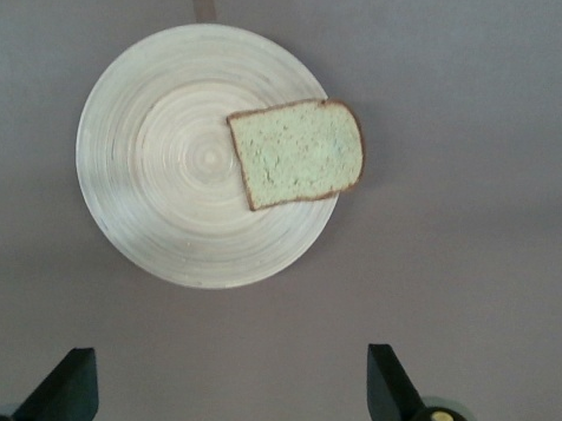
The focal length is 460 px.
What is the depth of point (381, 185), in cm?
55.8
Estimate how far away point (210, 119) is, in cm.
53.5
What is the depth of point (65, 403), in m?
0.127
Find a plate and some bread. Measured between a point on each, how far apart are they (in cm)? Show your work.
Plate: pixel (158, 170), depth: about 54.5 cm
Bread: pixel (300, 150), depth: about 50.2 cm
Offset in the image plane: about 16.6 cm
Depth offset = 54.5 - 50.2 = 4.3 cm
Straight-line distance = sqrt(offset in the image plane^2 + depth offset^2) = sqrt(16.6^2 + 4.3^2) = 17.1 cm
